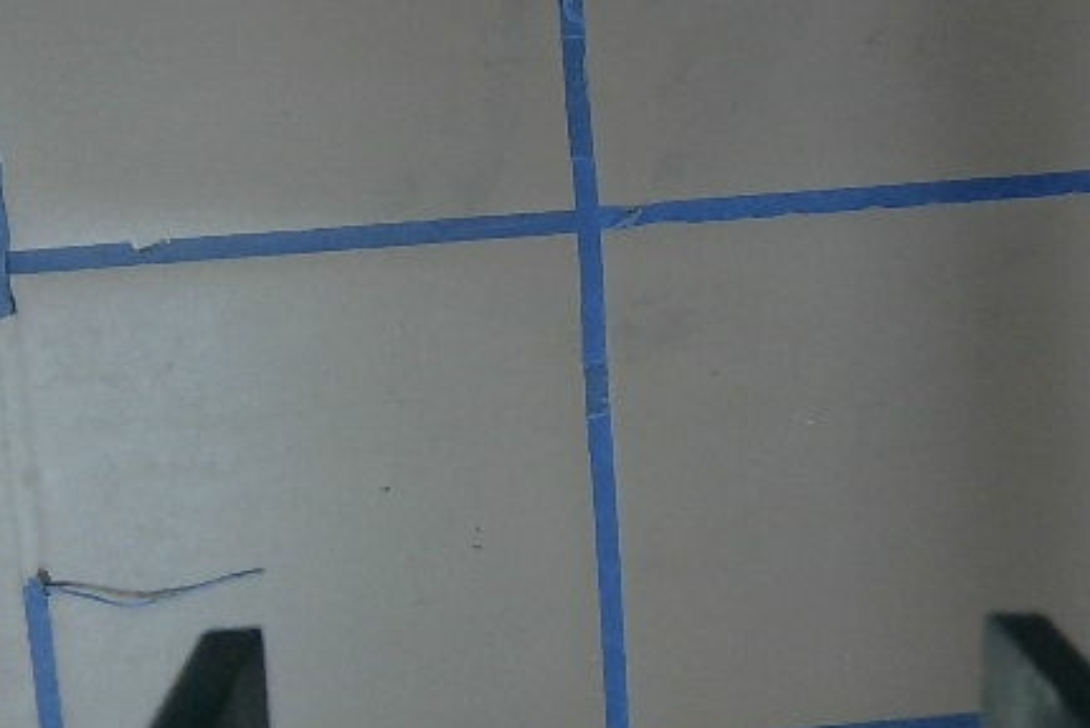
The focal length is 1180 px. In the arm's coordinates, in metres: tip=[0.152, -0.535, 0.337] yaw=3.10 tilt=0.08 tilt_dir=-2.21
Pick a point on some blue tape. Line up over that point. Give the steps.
Blue tape: at (36, 610)
Going straight down, the gripper lands at: (528, 332)
Error right in the image ≈ -0.217 m
Error up in the image ≈ -0.115 m
Image right, in the arm's axes = (cos(yaw), sin(yaw)) = (cos(3.10), sin(3.10)) = (-0.999, 0.042)
Image up, in the arm's axes = (-sin(yaw), cos(yaw)) = (-0.042, -0.999)
Move = error right * image right + error up * image up = -0.217 * (-0.999, 0.042) + (-0.115) * (-0.042, -0.999) = (0.222, 0.106) m
Target = tip + move = (0.152, -0.535) + (0.222, 0.106) = (0.374, -0.429) m
Distance to move = sqrt(0.222^2 + 0.106^2) = 0.246 m
Already lined up (within 0.02 m)? 0.246 >= 0.02, so no
